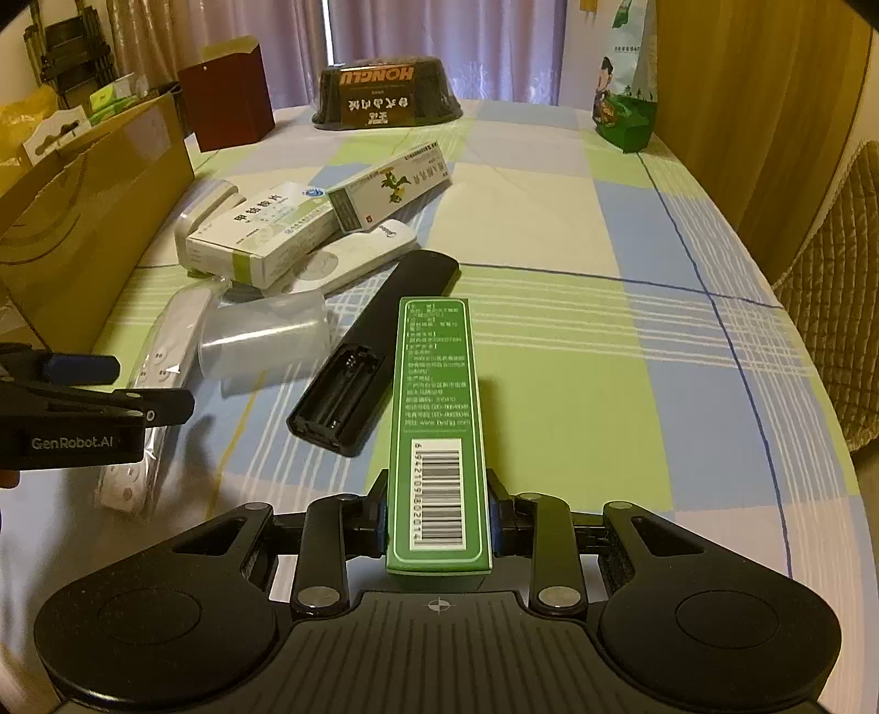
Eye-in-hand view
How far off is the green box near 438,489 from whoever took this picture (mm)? 108 millimeters
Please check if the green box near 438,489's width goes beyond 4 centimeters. no
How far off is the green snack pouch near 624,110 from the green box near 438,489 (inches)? 20.1 inches
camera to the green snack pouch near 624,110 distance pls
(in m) 0.386 meters
